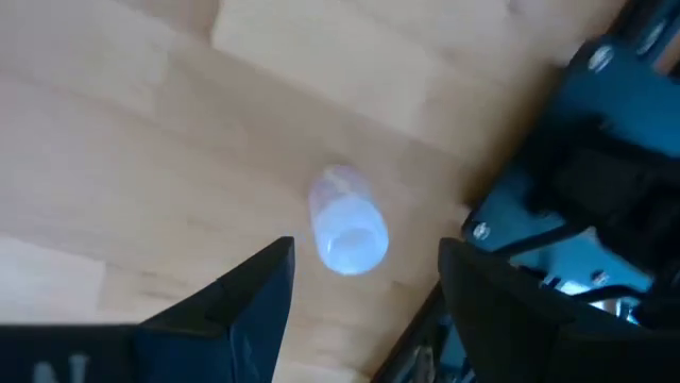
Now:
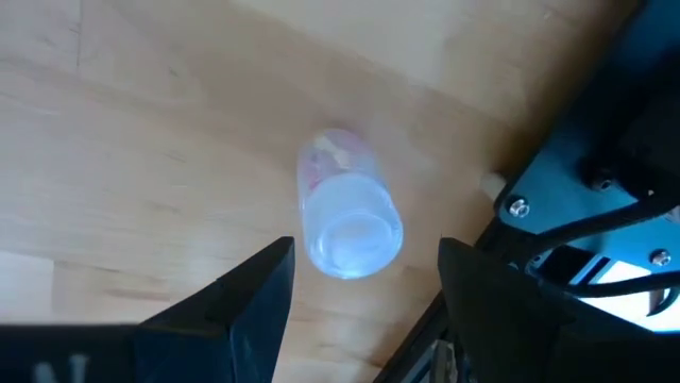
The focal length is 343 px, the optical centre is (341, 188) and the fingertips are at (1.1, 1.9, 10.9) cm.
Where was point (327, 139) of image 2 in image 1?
[331, 172]
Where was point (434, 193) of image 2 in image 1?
[415, 218]
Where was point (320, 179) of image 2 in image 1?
[326, 201]
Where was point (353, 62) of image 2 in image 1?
[355, 117]
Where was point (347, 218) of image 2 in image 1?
[348, 230]
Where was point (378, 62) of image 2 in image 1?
[374, 117]
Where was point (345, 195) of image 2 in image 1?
[348, 211]
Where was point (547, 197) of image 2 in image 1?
[502, 222]
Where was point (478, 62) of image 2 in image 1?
[449, 119]
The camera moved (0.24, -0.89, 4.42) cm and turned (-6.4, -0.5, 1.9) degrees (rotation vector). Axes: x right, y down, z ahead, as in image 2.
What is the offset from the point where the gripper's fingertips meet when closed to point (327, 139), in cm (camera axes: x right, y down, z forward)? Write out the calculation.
Match in image 1: (331, 172)
Lens distortion: small
With the camera's turn undone = (331, 172) rotated by (6.4, 0.5, -1.9) degrees = (333, 134)
Disparity in x = 333 - 327 = 6 px, too small to triangulate
Depth ~ 14.9 cm
Right of the camera = (x - centre x) * depth / focal length = (327 - 341) * 14.9 / 343 = -0.6 cm
Down from the camera = (y - centre y) * depth / focal length = (139 - 188) * 14.9 / 343 = -2.1 cm
Offset = (right, down, depth) - fingertips = (-0.6, -2.1, 14.9) - (1.1, 1.9, 10.9) = (-1.7, -4.0, 4.0) cm
Between the fingers? no
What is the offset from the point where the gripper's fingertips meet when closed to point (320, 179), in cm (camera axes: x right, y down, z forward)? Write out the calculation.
Match in image 1: (326, 201)
Lens distortion: small
With the camera's turn undone = (326, 201) rotated by (6.4, 0.5, -1.9) degrees = (329, 163)
Disparity in y = 163 - 179 = -16 px
Pixels from centre = 163 - 188 = -25 px
Depth = (focal length * move down - pixels from centre * move ahead) / disparity = (343 * (-0.89) - (-25) * 4.42) / (-16) = (-305.27 - (-110.5)) / (-16) = -194.77 / (-16) = 12.2 cm
Right of the camera = (x - centre x) * depth / focal length = (320 - 341) * 12.2 / 343 = -0.7 cm
Down from the camera = (y - centre y) * depth / focal length = (179 - 188) * 12.2 / 343 = -0.3 cm
Offset = (right, down, depth) - fingertips = (-0.7, -0.3, 12.2) - (1.1, 1.9, 10.9) = (-1.8, -2.2, 1.3) cm
Between the fingers? no
